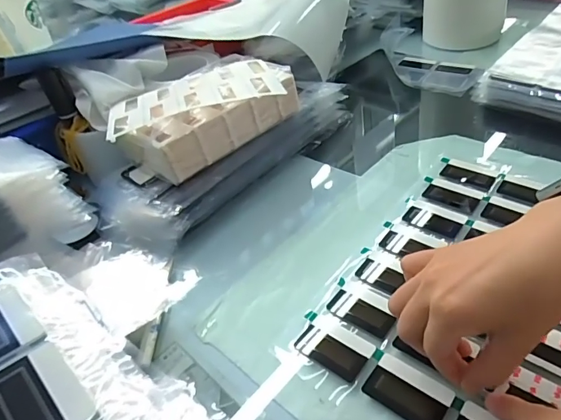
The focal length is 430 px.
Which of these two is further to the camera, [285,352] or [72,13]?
[72,13]

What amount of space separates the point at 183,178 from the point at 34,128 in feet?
0.692

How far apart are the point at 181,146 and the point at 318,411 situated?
0.264 m

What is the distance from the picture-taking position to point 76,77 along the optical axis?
0.495 metres

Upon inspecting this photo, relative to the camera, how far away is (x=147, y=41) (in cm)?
54.6

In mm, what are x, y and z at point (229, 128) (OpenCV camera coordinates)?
(-51, -85, 450)

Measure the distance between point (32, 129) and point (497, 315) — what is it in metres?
0.515

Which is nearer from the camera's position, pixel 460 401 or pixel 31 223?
pixel 460 401

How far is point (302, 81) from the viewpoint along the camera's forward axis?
1.905ft

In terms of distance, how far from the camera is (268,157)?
1.626 ft

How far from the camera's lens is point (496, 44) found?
0.677 m

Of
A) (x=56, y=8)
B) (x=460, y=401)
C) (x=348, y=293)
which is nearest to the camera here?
(x=460, y=401)

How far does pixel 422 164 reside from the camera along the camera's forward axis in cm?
46.5

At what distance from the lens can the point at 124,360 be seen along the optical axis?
1.087 feet

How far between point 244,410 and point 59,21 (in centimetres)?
106.1

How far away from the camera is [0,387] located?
21.7 cm

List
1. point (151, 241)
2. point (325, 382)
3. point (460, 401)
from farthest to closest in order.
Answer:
1. point (151, 241)
2. point (325, 382)
3. point (460, 401)

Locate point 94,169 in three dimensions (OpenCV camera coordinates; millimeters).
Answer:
(-217, -48, 532)

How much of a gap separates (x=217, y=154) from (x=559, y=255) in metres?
0.328

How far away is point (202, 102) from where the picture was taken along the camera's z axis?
42.4 centimetres

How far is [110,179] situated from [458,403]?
0.393 meters

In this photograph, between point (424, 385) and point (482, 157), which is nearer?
point (424, 385)

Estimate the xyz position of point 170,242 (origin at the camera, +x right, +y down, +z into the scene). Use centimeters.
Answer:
(-10.3, 3.1, 42.3)
